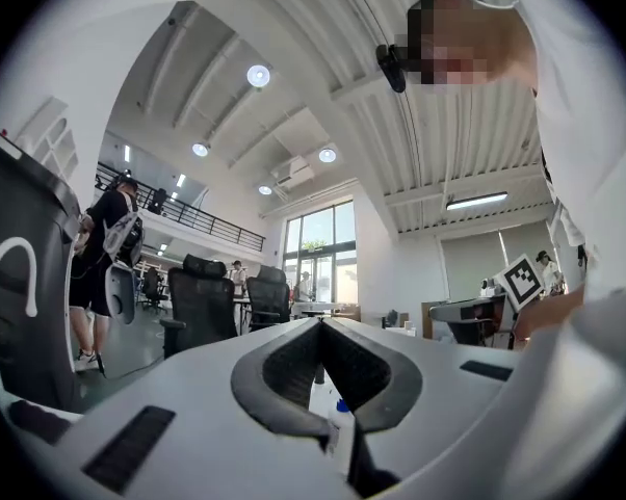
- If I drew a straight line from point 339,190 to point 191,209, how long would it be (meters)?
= 5.43
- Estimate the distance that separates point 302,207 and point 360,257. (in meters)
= 3.36
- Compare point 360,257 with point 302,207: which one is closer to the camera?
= point 360,257
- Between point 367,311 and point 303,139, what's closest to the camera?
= point 367,311
